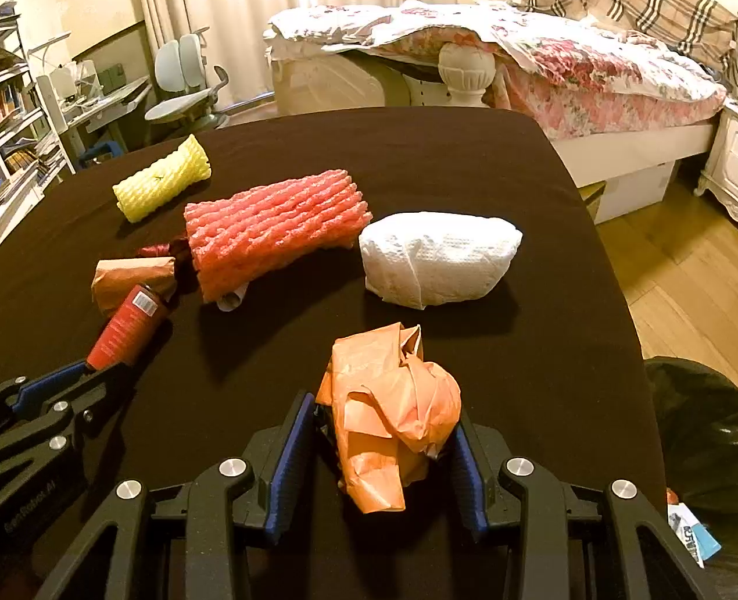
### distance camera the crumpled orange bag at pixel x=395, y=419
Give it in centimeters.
8.5

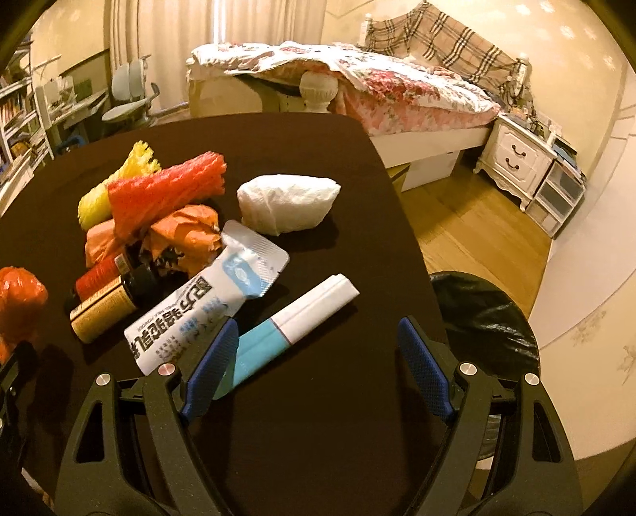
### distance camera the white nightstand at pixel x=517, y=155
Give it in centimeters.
118.8

